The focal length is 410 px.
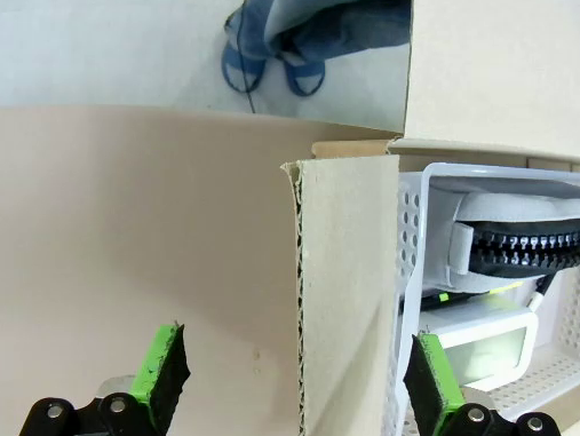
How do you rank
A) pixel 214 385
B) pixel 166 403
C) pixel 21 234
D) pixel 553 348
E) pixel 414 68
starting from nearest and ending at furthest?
1. pixel 166 403
2. pixel 414 68
3. pixel 21 234
4. pixel 214 385
5. pixel 553 348

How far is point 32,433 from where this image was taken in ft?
0.25

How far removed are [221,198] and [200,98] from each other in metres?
0.87

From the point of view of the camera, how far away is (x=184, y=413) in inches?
11.23

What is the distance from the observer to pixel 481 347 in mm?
314

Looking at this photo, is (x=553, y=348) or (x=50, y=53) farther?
(x=50, y=53)

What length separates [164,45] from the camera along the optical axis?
1010 millimetres

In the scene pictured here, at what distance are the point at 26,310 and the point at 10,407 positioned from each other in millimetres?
86

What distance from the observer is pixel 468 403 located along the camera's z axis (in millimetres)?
97

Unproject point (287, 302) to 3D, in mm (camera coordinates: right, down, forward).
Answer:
(-1, 62, 299)

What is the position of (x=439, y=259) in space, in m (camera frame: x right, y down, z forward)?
(0.117, 0.031, 0.308)

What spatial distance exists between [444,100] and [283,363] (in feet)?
0.73

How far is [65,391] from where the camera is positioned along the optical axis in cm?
25.2

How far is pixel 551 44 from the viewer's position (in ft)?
0.66

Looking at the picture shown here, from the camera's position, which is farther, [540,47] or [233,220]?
[233,220]

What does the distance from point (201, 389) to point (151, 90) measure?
91.6cm

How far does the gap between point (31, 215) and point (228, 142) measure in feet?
0.46

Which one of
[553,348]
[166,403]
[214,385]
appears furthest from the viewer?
[553,348]

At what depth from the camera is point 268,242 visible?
28.8 centimetres

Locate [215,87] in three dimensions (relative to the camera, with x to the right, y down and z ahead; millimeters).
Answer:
(-197, -353, 1070)

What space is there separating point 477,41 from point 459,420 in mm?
177

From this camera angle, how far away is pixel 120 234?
25.3 cm
